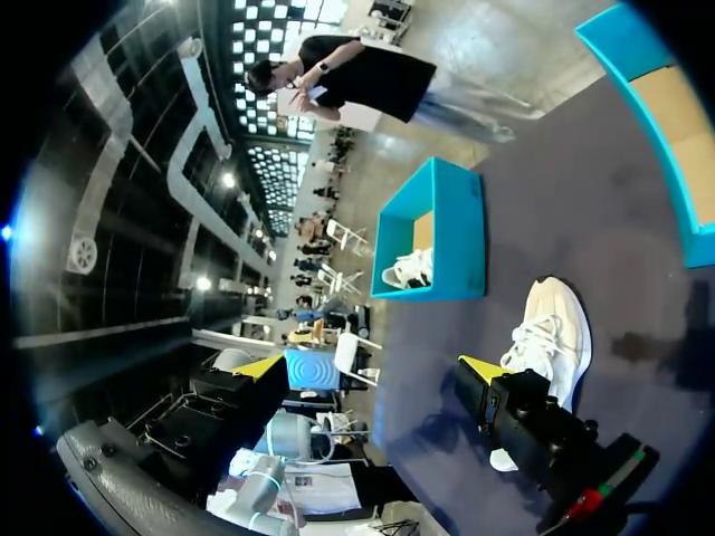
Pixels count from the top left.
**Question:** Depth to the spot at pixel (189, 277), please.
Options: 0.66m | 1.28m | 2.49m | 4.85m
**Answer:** 4.85m

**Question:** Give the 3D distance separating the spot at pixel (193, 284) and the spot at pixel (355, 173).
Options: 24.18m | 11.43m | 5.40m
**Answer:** 5.40m

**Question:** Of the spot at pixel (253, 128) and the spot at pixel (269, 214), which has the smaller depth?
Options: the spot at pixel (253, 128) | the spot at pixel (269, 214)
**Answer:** the spot at pixel (253, 128)

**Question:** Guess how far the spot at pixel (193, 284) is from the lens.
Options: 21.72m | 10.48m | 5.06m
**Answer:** 5.06m

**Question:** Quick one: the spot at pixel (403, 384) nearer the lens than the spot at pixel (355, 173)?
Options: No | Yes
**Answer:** Yes

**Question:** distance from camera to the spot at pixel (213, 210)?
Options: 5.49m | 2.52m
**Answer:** 5.49m

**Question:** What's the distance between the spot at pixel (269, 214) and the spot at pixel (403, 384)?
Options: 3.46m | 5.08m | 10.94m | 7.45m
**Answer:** 7.45m

